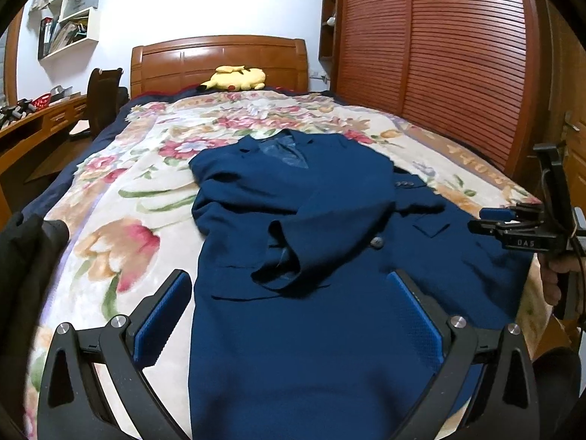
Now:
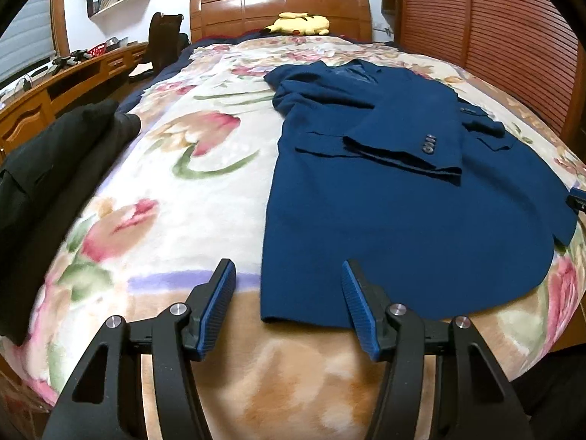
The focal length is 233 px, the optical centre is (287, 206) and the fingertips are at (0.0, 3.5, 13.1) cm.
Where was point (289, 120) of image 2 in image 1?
[206, 251]
